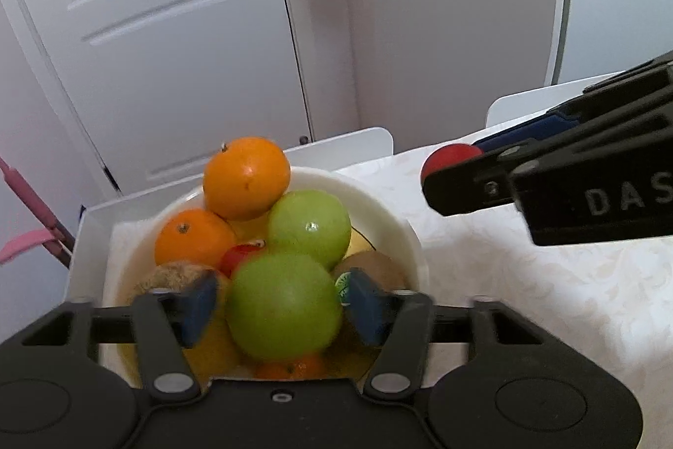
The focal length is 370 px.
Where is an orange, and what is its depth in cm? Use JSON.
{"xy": [247, 176], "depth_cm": 22.6}
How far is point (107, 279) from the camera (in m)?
0.262
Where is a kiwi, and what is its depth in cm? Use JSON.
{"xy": [386, 274], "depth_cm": 18.8}
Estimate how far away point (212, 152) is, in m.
1.296
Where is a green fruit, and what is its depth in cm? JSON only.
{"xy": [283, 303], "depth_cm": 13.6}
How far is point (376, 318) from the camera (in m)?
0.100
